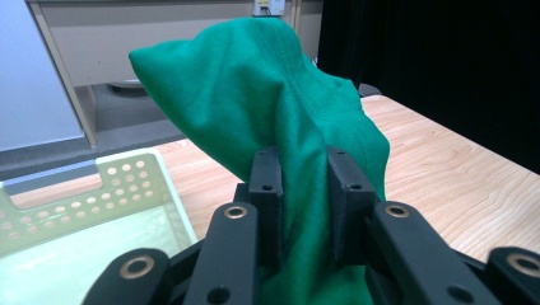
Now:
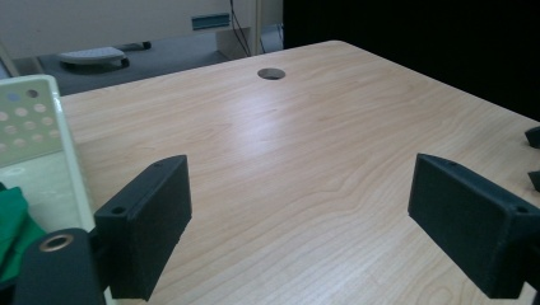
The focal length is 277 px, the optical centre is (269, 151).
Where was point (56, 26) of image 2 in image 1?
[114, 58]
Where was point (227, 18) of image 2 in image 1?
hidden
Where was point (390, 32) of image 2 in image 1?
[424, 74]
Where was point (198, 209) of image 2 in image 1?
hidden
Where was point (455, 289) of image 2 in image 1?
out of view
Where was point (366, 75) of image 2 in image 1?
[411, 137]
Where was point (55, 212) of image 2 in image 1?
hidden
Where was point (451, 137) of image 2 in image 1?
[500, 213]
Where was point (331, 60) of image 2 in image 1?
[376, 118]
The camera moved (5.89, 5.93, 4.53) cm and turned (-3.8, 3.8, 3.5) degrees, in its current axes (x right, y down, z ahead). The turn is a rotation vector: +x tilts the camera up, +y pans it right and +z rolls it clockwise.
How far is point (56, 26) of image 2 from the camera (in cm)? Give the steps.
Match in image 1: (114, 58)
Lens distortion: small
Without the rotation = (114, 58) rotated by (3.8, -3.8, -3.5) degrees = (78, 44)
Disparity in x = 78 - 56 = 22 px
Pixels from centre = 78 - 269 = -191 px
Depth = (focal length × move right - pixels from centre × move ahead) / disparity = (277 × 5.89 - (-191) × 4.53) / 22 = (1631.53 - (-865.23)) / 22 = 2496.76 / 22 = 113.5 cm
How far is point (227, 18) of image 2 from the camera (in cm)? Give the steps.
Match in image 1: hidden, so can't triangulate
Depth by eye ≈ 147.2 cm
